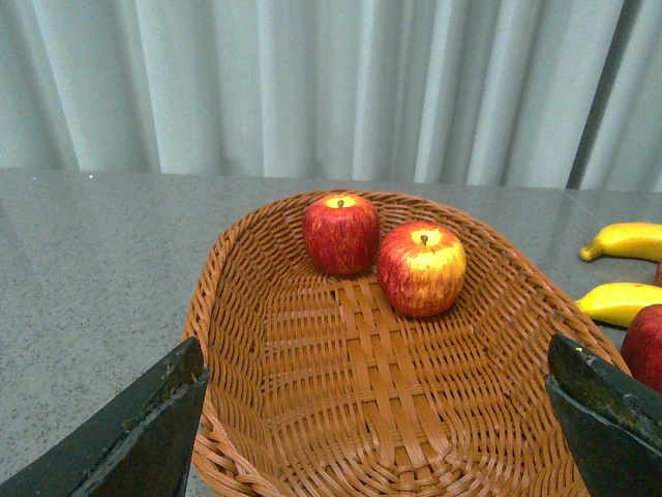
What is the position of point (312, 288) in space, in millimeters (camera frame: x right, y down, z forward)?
(-16, 30, 365)

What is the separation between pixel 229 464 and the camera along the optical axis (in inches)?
6.47

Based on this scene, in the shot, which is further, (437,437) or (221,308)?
(221,308)

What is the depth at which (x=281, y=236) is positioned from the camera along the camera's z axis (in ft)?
1.29

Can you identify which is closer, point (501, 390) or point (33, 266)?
point (501, 390)

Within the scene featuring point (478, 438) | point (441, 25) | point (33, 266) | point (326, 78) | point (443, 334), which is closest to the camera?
point (478, 438)

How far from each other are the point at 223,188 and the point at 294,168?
119 mm

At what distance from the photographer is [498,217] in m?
0.54

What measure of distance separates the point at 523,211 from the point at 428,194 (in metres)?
0.13

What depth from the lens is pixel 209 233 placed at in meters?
0.48

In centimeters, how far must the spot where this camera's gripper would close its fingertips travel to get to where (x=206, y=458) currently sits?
10.7

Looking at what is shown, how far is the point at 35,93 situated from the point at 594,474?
80.5 cm

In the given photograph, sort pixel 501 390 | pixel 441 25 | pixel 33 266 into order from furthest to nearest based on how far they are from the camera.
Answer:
1. pixel 441 25
2. pixel 33 266
3. pixel 501 390

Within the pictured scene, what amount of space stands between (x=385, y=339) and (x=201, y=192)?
39.3 centimetres

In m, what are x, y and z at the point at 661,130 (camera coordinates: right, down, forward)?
(0.502, -0.187, 0.621)

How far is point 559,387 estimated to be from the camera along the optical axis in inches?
3.55

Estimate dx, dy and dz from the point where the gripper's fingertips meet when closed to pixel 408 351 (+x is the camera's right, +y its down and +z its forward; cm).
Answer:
(4.7, 4.9, 19.8)

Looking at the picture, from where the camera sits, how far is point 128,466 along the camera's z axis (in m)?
0.07

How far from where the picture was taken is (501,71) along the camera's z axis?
57.2 centimetres

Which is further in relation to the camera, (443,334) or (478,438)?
(443,334)

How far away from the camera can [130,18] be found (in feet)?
1.86

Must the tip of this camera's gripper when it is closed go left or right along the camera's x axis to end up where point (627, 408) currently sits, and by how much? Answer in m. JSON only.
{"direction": "right", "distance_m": 0.045}

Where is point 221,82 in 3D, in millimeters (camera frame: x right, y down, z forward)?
(-166, -262, 626)

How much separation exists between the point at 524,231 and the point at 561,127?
214 mm

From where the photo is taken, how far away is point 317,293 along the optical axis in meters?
0.36

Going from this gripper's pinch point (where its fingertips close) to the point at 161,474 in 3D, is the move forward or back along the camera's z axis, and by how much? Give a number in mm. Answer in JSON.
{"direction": "back", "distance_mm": 23}

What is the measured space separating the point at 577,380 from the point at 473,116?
618 millimetres
